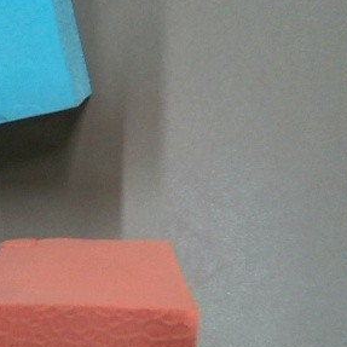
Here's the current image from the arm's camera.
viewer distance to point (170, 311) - 110 millimetres
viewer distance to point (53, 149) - 226 millimetres
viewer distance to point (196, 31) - 220 millimetres
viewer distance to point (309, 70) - 229 millimetres
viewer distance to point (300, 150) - 238 millimetres
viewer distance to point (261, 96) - 230 millimetres
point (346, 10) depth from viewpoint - 225 millimetres
